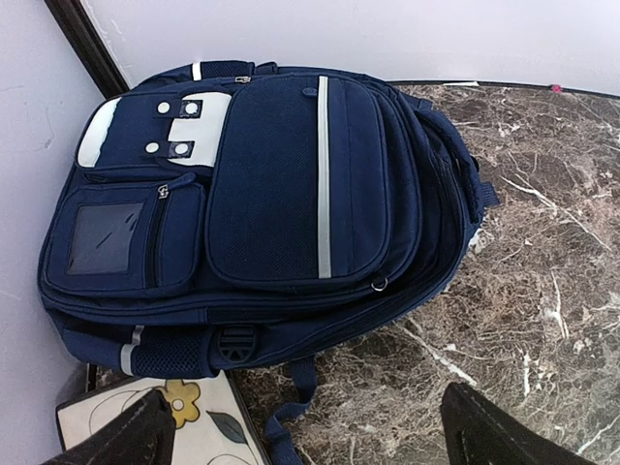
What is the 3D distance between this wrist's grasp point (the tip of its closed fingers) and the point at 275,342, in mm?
152

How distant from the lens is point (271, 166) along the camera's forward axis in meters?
0.286

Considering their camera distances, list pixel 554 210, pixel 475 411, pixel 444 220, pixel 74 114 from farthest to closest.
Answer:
pixel 74 114, pixel 554 210, pixel 444 220, pixel 475 411

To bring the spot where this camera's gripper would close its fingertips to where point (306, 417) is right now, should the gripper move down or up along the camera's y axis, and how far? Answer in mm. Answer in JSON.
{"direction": "down", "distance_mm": 99}

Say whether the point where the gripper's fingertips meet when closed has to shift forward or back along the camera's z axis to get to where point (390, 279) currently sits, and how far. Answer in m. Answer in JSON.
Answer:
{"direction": "forward", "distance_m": 0.152}

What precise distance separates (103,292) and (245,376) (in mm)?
147

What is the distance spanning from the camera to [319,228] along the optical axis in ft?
0.850

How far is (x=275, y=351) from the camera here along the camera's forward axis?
0.236 metres

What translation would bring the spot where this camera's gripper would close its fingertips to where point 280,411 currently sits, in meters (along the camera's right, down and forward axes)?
(-0.020, 0.095, 0.160)

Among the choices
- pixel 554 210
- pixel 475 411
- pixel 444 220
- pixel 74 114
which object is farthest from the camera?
pixel 74 114

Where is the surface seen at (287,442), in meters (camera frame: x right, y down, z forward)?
(-0.012, 0.171, 0.237)

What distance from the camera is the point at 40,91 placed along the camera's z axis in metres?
0.280

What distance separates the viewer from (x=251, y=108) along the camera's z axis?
32.0 centimetres

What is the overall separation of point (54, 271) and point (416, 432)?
0.367 meters

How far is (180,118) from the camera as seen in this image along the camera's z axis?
323 mm

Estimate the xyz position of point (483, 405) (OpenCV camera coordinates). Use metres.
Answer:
(0.049, 0.046, 0.073)

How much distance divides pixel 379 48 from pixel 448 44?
100mm

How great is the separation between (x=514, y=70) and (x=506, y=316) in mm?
389

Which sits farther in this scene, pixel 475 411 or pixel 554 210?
pixel 554 210

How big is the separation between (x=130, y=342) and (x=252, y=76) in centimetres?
32.6

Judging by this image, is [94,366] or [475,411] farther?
[94,366]

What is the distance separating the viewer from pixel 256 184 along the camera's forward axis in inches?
11.07

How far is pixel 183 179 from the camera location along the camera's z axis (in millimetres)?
298

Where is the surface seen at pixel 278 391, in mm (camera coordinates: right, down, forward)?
(-20, 135, 263)

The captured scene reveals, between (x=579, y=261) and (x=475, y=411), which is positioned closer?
(x=475, y=411)

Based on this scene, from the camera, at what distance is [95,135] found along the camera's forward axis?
31.7cm

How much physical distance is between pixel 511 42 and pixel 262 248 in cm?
45.8
